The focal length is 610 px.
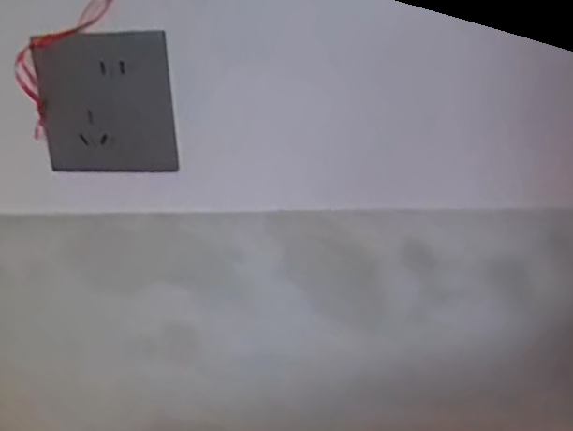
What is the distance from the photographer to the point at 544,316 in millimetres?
406

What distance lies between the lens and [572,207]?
37.8cm

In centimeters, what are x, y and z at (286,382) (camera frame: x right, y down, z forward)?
(0.0, 12.2, 44.6)

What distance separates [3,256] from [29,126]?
0.335ft

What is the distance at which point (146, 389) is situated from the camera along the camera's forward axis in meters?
0.47

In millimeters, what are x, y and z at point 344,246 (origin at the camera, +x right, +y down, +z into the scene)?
(38, 21, 409)

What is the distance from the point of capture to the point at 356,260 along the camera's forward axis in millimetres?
410

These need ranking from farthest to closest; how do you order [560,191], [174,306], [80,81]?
1. [174,306]
2. [80,81]
3. [560,191]

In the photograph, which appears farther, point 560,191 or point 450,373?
point 450,373

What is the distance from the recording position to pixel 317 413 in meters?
0.45

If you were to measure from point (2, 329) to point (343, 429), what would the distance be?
10.64 inches

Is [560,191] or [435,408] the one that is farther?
[435,408]

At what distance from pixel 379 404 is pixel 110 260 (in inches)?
8.50

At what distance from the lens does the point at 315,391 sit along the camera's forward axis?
44.5cm

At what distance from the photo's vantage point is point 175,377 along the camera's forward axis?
1.507 feet

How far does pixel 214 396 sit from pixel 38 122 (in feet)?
0.77

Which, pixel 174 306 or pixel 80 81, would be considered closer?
pixel 80 81

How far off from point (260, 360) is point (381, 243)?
0.12m

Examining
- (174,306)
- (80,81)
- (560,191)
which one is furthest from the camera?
(174,306)

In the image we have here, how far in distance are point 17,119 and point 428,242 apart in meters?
0.28

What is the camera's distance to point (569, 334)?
40.8 centimetres

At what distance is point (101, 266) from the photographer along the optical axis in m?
0.43

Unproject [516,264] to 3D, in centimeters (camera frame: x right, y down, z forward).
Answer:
(14.9, 3.2, 39.7)
